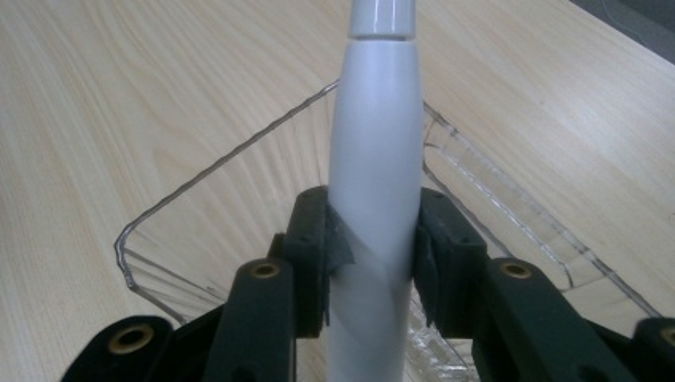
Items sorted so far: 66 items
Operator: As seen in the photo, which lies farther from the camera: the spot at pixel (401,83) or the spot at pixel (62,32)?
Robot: The spot at pixel (62,32)
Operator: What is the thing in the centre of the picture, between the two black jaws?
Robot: It is a smooth white cylindrical object that narrows towards the top.
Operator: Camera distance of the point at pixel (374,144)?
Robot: ~3.1 inches
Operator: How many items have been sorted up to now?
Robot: 66 items
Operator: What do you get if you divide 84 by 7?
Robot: 12
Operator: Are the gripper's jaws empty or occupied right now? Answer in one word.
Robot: Occupied
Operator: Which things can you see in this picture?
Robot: Black gripper, white cylindrical object, clear container, wood-grain surface
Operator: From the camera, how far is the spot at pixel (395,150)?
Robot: ~3.2 inches
